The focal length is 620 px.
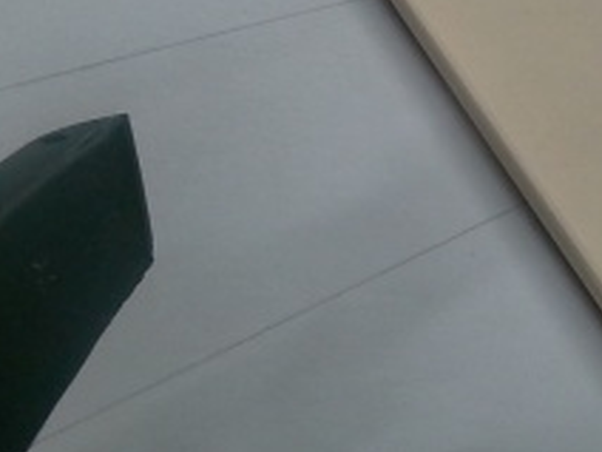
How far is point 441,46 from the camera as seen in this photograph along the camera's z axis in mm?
191

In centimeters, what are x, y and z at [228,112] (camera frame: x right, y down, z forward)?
(-2.0, -3.3, 18.4)

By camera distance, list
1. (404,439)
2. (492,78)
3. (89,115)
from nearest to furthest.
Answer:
(404,439), (89,115), (492,78)

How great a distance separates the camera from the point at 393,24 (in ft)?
0.676

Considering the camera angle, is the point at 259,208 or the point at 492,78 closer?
the point at 259,208

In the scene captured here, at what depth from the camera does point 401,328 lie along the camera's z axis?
6.53 inches

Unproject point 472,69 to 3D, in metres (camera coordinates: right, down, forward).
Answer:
(0.058, -0.053, 0.201)

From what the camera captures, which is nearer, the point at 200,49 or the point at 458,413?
the point at 458,413

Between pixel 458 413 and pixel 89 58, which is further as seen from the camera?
pixel 89 58

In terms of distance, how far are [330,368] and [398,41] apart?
0.111m

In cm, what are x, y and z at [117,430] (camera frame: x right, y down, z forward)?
(-4.0, 4.6, 14.8)

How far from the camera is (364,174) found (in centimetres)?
18.2

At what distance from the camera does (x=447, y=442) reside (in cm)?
15.6

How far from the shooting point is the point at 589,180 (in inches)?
7.54

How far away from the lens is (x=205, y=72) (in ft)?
0.615

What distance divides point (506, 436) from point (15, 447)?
0.125 m

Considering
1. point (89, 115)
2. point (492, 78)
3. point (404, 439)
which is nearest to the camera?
point (404, 439)

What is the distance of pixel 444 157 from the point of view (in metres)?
0.188

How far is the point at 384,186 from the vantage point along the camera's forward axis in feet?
0.595

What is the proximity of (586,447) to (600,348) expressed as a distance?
0.029m

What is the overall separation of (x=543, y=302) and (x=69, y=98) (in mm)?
146

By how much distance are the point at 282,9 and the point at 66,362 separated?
151 mm

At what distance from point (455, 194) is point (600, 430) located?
3.07 inches
